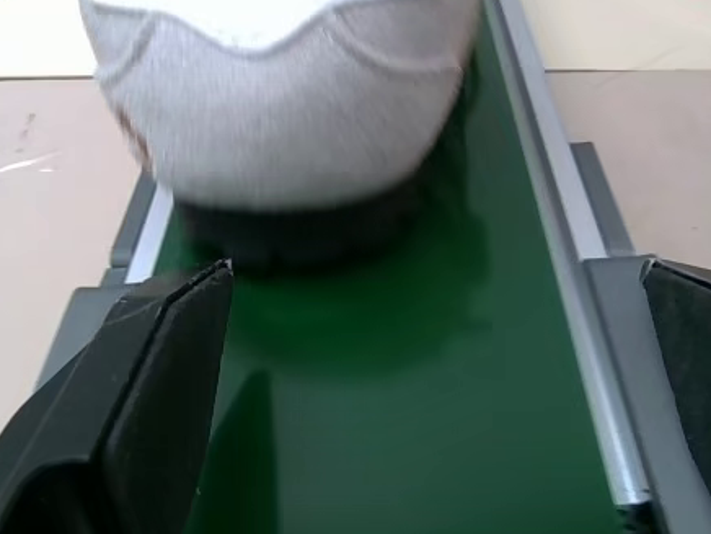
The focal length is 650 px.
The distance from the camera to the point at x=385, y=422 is 10.0 cm.
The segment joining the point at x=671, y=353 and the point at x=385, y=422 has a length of 4.5 cm.
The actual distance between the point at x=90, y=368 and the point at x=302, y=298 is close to 5.4 cm.
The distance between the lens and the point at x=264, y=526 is 9.0 cm.
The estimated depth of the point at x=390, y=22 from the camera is 9.8 cm.
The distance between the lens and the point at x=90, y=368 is 6.9 cm.
